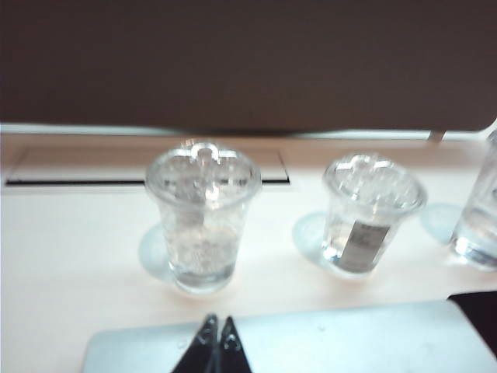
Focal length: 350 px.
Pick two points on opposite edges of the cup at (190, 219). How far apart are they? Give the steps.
True span: about 13.8 cm
Edges: (172, 276), (215, 143)
Apparent span = sqrt((215 - 172)^2 + (276 - 143)^2) = 140 px
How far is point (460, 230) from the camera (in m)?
0.415
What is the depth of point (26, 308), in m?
0.314
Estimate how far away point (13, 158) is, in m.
0.502
